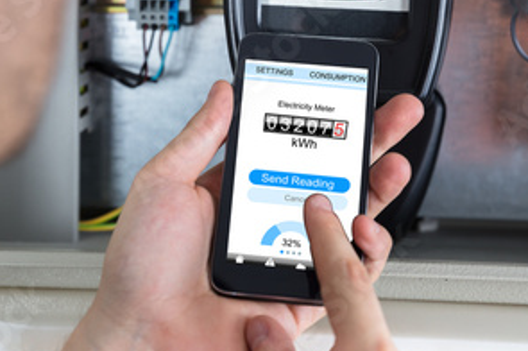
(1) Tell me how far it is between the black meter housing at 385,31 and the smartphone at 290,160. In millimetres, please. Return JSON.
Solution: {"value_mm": 103}
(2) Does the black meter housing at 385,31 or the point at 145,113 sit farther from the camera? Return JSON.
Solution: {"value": "point at 145,113"}
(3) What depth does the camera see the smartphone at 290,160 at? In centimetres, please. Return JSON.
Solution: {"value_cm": 67.8}
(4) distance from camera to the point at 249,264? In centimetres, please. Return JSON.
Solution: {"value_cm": 67.1}
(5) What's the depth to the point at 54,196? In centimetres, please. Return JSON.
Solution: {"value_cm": 78.6}
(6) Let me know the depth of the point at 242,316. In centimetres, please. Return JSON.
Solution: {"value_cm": 66.7}
